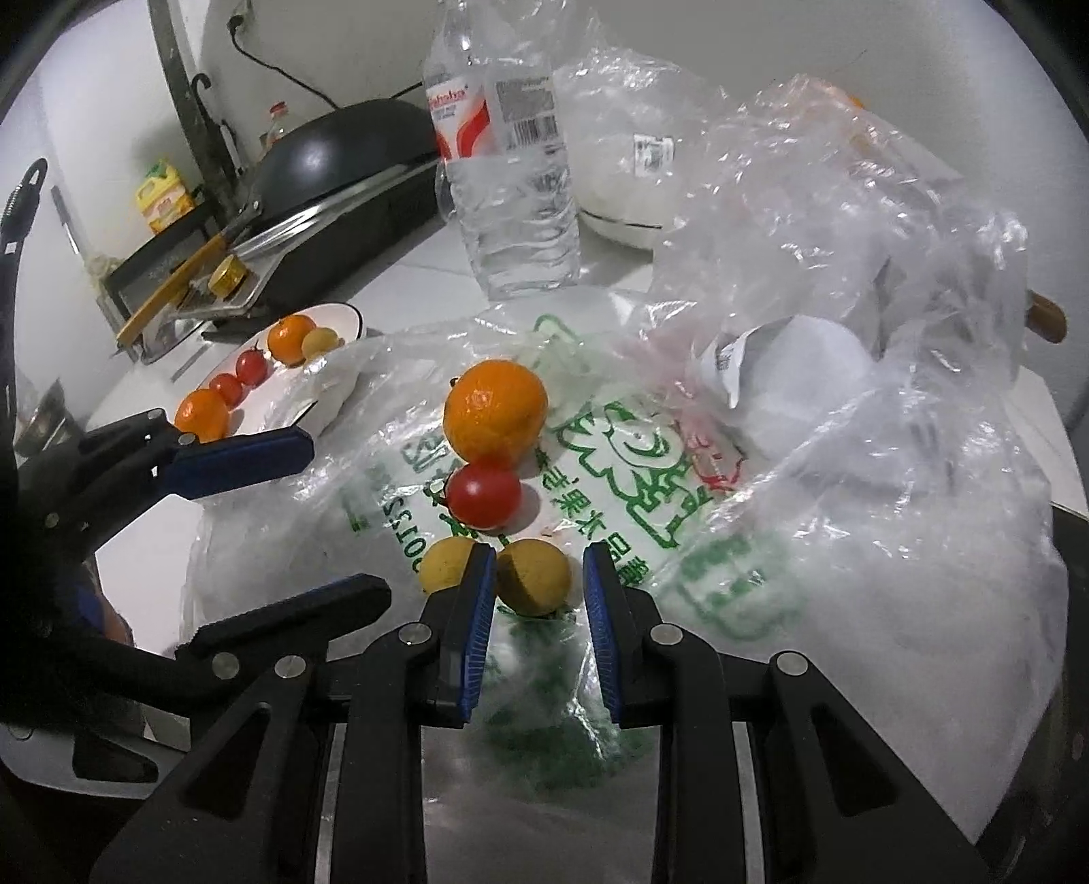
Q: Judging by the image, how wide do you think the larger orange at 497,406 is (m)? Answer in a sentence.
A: The width of the larger orange at 497,406 is 0.038 meters.
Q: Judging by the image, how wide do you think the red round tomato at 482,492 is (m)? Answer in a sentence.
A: The width of the red round tomato at 482,492 is 0.028 meters.
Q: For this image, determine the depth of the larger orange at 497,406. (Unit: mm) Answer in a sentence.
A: The larger orange at 497,406 appears at a camera distance of 153 millimeters.
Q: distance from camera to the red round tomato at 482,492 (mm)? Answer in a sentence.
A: Along the camera's viewing axis, the red round tomato at 482,492 is 148 millimeters out.
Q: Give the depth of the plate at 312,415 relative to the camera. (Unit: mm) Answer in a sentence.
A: In camera coordinates, the plate at 312,415 has a depth of 169 millimeters.
